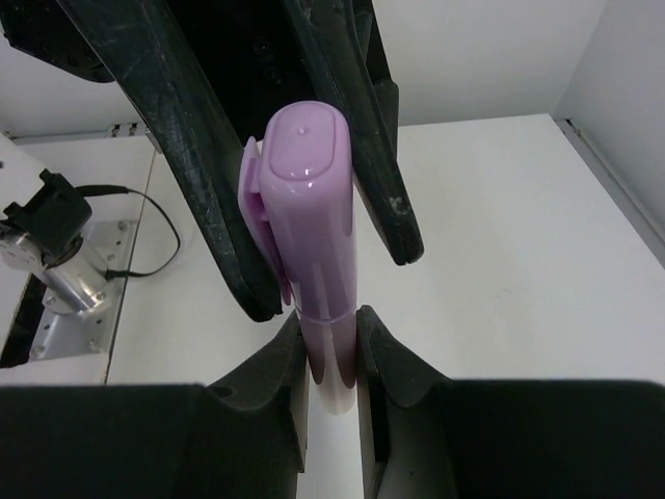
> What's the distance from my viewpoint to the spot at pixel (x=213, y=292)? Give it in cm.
Roughly 51.1 cm.
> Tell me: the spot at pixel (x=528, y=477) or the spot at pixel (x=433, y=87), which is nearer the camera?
That would be the spot at pixel (x=528, y=477).
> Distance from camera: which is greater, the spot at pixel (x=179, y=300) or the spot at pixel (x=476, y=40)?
My answer is the spot at pixel (x=476, y=40).
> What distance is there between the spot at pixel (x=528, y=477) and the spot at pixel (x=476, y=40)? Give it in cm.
~82.3 cm
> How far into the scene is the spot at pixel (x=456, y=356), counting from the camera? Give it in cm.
The camera is 45.3 cm from the spot at pixel (x=456, y=356).
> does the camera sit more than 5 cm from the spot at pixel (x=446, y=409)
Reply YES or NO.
NO
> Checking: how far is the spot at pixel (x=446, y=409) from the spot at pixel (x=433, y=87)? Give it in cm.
Somewhere around 83.1 cm.
